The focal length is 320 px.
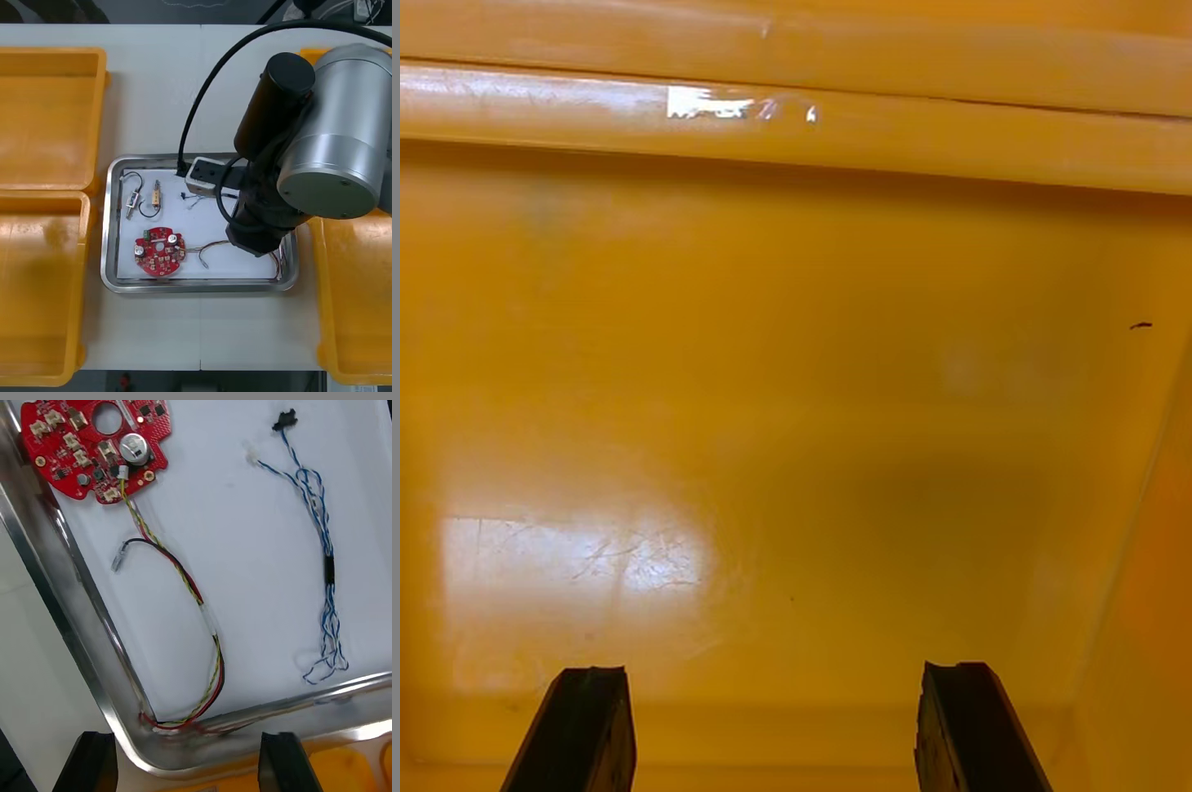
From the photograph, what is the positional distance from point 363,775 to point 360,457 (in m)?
0.220

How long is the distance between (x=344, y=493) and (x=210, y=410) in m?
0.096

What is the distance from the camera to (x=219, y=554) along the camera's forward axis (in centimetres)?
21.5

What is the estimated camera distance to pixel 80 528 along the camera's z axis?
0.221 meters

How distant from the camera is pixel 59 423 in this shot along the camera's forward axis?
19.0 cm

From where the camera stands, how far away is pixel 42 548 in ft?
0.668

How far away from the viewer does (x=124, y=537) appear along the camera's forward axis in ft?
0.719

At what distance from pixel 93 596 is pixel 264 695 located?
0.146 meters

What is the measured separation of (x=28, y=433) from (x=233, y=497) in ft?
0.435

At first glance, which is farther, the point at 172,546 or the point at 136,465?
the point at 172,546

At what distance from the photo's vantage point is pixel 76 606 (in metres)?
0.217

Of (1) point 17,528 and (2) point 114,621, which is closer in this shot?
(1) point 17,528

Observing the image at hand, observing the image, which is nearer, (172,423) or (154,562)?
(172,423)

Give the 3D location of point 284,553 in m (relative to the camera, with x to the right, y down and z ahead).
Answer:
(0.058, -0.028, 0.211)

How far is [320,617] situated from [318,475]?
0.092m

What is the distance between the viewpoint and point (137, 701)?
25.0cm

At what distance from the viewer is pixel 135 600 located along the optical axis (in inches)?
9.13

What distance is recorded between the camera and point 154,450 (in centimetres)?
19.5

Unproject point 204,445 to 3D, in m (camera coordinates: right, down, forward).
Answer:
(0.005, -0.093, 0.195)

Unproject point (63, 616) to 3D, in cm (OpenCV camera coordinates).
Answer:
(-8.7, 1.4, 20.9)

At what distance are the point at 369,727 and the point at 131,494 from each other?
213mm
